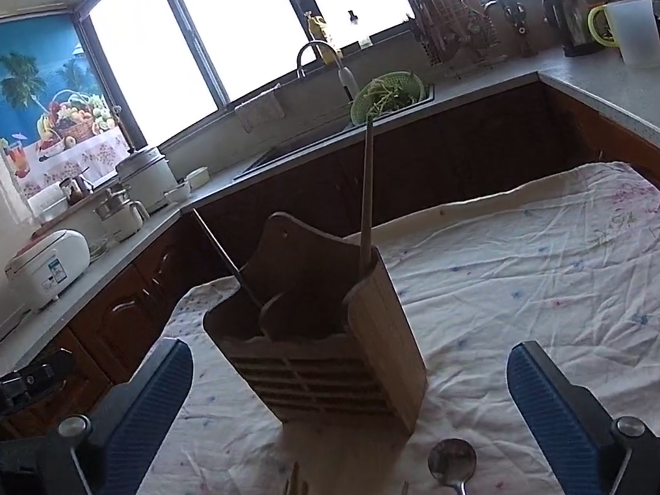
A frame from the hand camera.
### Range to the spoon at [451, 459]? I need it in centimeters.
24.1

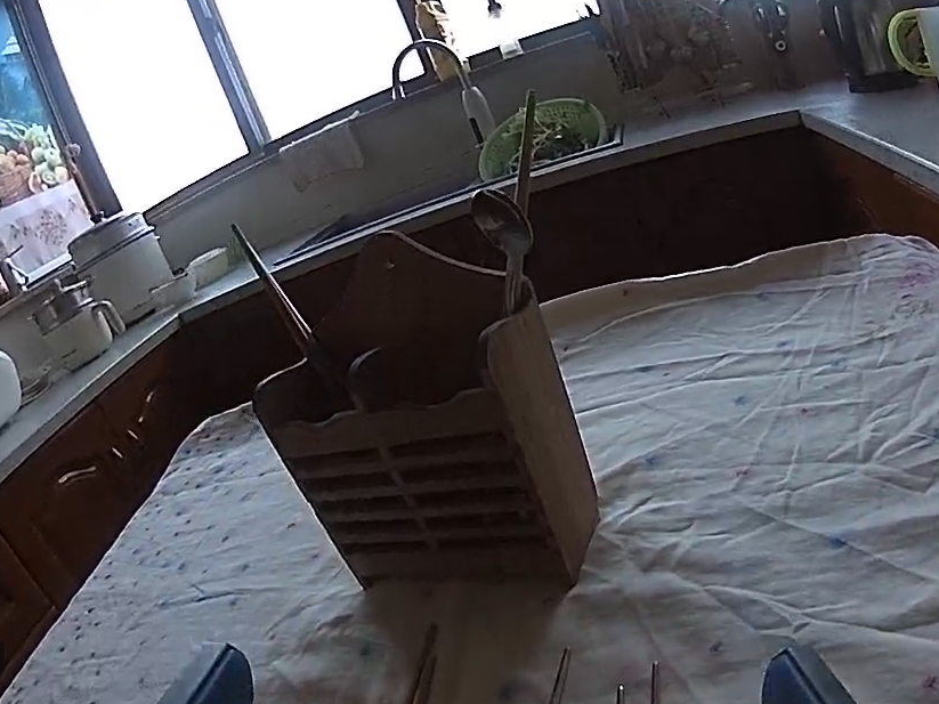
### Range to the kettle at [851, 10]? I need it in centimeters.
100.2

